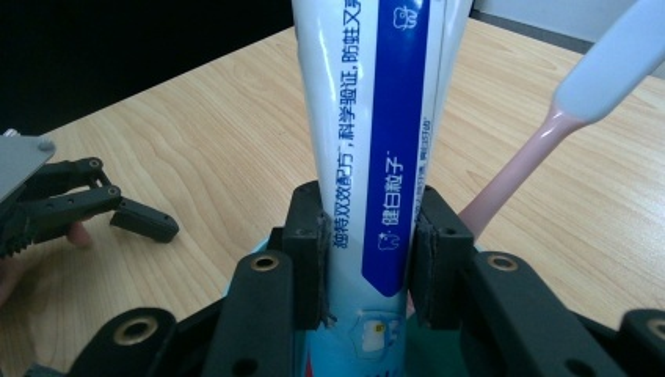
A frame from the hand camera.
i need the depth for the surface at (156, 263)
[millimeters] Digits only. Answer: 235
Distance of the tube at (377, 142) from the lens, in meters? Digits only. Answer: 0.071
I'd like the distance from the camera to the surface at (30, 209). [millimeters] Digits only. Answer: 181
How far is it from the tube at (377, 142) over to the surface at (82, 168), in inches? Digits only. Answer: 8.6
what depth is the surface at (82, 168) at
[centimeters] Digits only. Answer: 21.2
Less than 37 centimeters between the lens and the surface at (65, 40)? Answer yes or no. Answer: no
